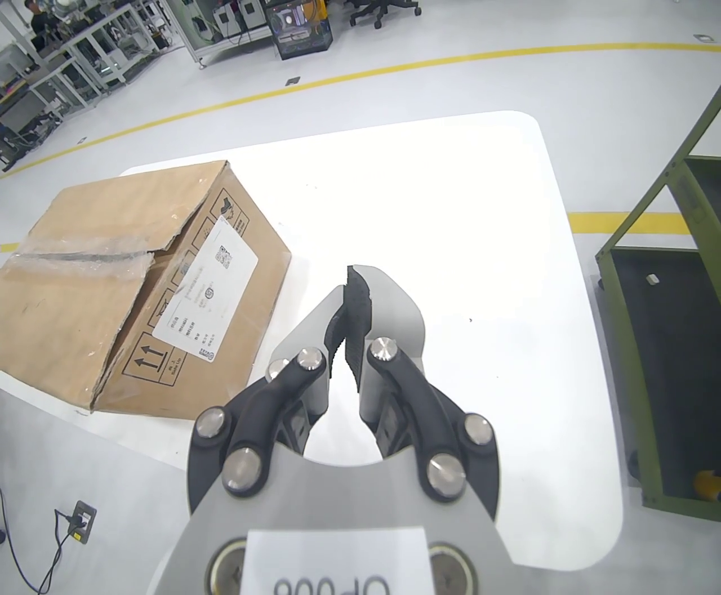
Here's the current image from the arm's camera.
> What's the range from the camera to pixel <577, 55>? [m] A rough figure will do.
1.51 metres
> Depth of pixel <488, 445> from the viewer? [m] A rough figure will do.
0.06 metres
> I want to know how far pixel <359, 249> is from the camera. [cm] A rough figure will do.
38 centimetres
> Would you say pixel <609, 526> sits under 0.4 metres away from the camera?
yes
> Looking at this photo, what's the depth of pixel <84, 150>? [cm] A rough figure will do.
272 centimetres
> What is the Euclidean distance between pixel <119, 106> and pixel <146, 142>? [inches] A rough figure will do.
65 inches
